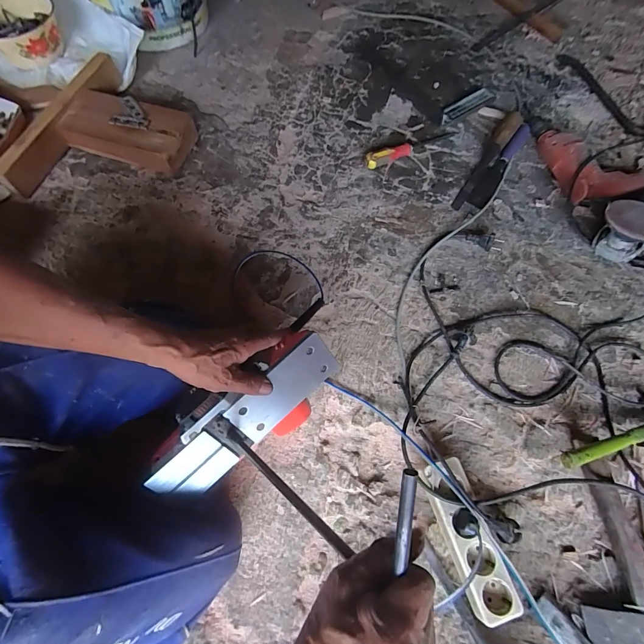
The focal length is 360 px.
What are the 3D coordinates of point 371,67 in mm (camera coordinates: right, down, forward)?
(123, -633, 888)

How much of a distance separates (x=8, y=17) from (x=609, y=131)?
1408mm

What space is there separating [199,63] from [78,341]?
33.71 inches

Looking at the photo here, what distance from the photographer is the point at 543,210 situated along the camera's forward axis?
73.8 cm

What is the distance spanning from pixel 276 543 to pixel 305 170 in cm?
69.5

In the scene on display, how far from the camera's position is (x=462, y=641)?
1.564ft

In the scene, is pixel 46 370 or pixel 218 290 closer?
pixel 46 370

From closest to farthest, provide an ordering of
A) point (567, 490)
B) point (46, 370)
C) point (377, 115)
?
point (46, 370), point (567, 490), point (377, 115)

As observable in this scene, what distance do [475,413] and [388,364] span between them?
6.29 inches

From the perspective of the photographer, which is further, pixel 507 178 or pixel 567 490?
pixel 507 178

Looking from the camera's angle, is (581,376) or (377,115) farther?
(377,115)

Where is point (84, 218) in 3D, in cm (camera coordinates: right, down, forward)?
(-46.2, -20.2, 69.6)

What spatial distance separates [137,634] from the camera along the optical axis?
0.36 meters

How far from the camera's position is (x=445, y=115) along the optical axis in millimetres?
824

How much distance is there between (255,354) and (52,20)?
973mm

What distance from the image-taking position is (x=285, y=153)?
2.560 ft

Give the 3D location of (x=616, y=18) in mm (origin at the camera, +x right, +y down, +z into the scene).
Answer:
(831, -855, 1007)

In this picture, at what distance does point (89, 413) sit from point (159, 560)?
0.19 m

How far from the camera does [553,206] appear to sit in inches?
29.22

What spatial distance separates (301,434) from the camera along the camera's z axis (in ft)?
1.86

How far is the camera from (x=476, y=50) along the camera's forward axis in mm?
920

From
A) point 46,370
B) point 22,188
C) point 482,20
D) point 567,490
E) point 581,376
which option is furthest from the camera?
point 482,20

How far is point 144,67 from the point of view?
857 mm
